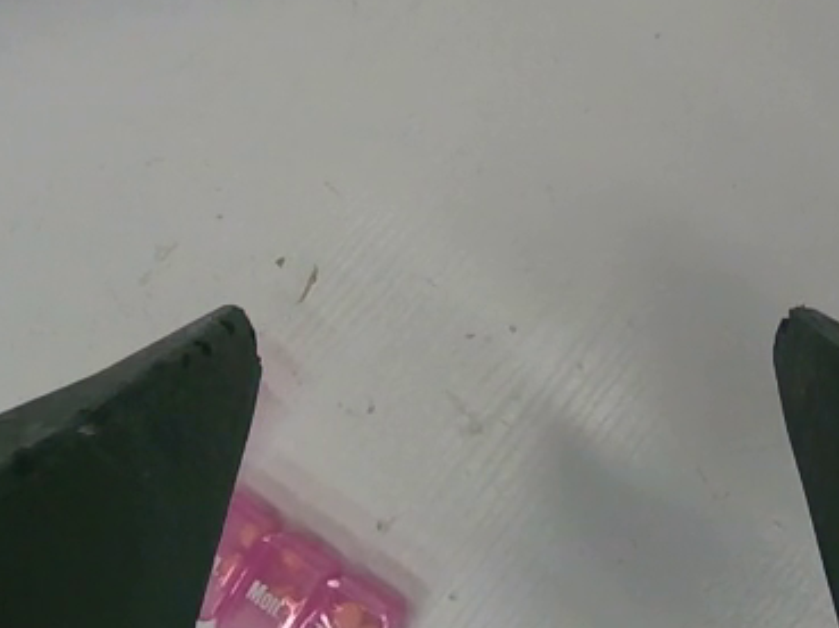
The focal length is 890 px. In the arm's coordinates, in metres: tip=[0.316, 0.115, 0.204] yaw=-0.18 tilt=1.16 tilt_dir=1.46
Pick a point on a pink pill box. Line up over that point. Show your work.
Pink pill box: pixel (303, 613)
Spot straight below the gripper: (605, 404)
Offset right in the picture ≈ -0.105 m
Offset up in the picture ≈ -0.072 m
Picture right, in the arm's axes = (cos(yaw), sin(yaw)) = (cos(-0.18), sin(-0.18)) = (0.984, -0.179)
Picture up, in the arm's axes = (-sin(yaw), cos(yaw)) = (0.179, 0.984)
Move = offset right × picture right + offset up × picture up = -0.105 × (0.984, -0.179) + (-0.072) × (0.179, 0.984) = (-0.116, -0.052) m
New position = tip + move = (0.316, 0.115) + (-0.116, -0.052) = (0.200, 0.063) m
Distance to move = √((-0.116)² + (-0.052)²) = 0.127 m
Lined up to begin with (within 0.02 m)? 0.127 ≥ 0.02, so no
